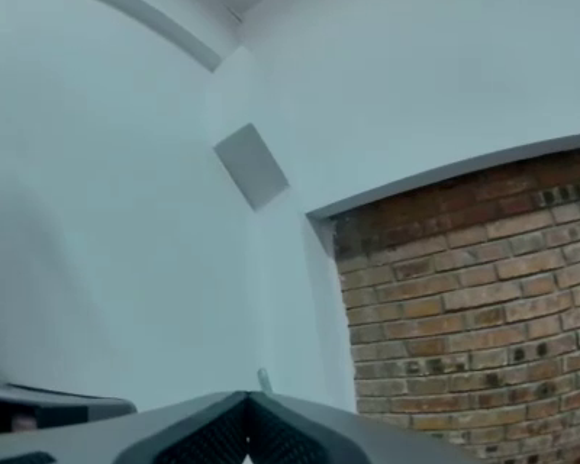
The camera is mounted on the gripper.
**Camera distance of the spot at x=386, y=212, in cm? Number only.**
70.1

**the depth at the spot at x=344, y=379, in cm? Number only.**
57.4

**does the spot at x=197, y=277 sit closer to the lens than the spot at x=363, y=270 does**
Yes.

